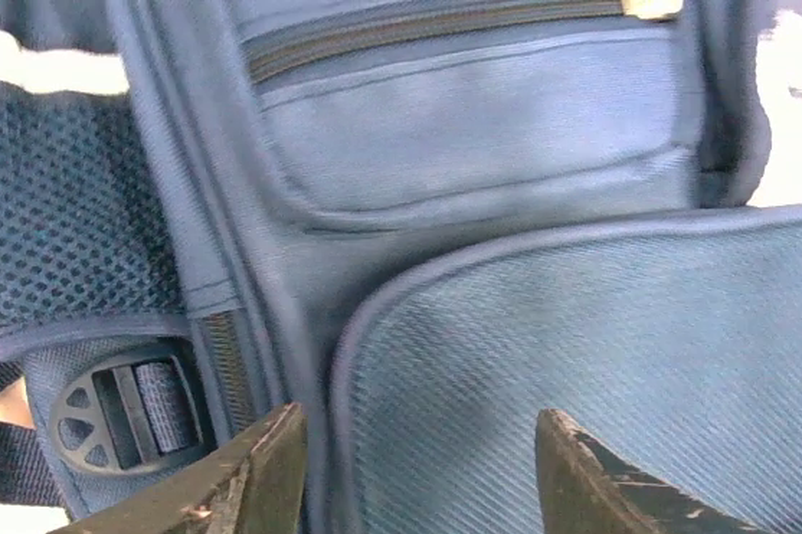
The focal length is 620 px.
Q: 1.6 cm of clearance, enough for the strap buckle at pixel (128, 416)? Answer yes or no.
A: No.
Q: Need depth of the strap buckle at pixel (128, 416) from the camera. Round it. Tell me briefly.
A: The z-distance from the camera to the strap buckle at pixel (128, 416) is 15 cm.
